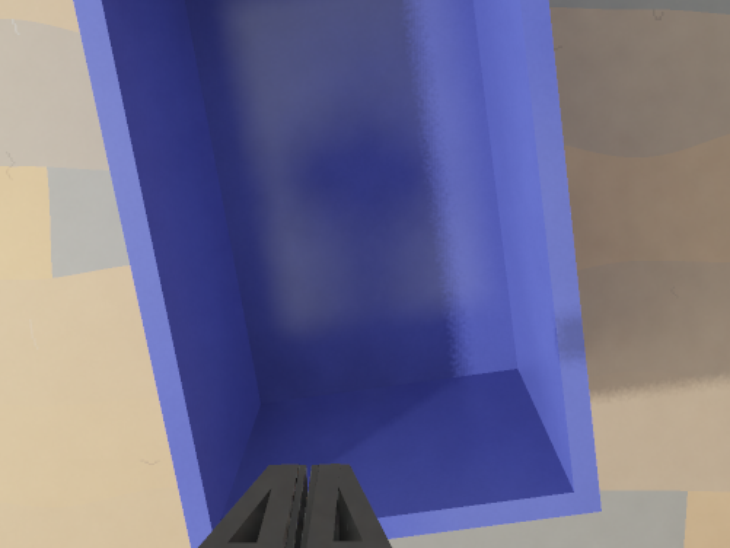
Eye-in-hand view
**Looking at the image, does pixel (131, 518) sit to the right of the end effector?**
No.

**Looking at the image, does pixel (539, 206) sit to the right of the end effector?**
Yes.

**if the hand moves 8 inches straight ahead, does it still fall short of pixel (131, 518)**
No.

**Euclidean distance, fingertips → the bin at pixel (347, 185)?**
11.3 centimeters.

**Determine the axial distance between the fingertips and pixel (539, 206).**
4.9 centimeters.

